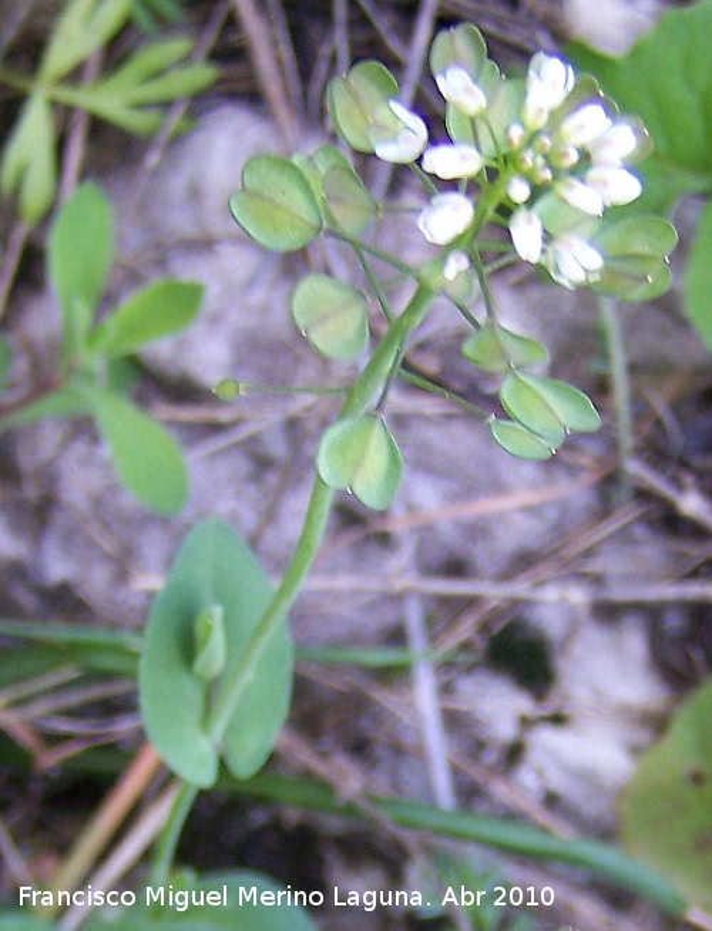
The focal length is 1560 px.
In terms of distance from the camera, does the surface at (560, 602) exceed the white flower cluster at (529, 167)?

yes

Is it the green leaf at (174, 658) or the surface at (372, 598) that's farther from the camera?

The surface at (372, 598) is the more distant one.

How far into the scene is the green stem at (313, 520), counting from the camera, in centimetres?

Somewhere near 8.5 centimetres.

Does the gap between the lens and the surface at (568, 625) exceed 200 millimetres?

no

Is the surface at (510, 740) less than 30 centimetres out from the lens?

yes

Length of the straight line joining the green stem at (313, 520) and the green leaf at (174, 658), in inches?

About 0.8 inches apart.

